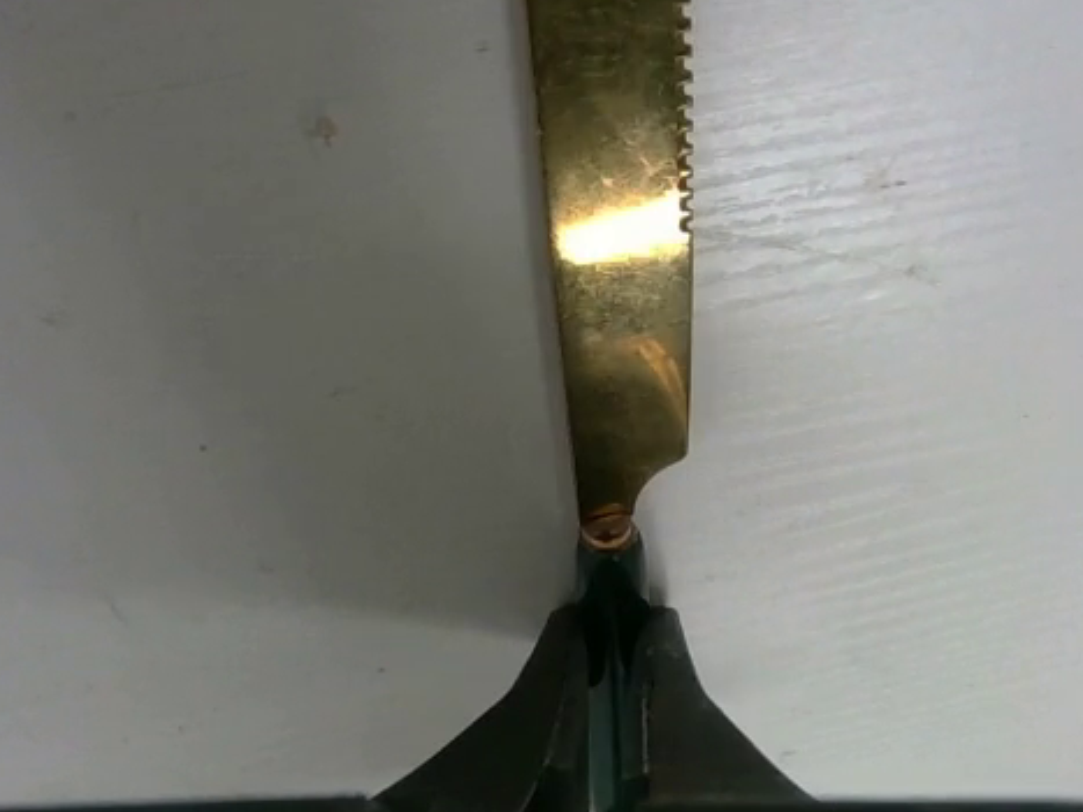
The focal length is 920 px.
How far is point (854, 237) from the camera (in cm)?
11.0
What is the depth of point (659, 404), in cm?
11.9
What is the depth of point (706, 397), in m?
0.122
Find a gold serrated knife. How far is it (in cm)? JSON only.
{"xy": [606, 5], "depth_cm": 8.6}
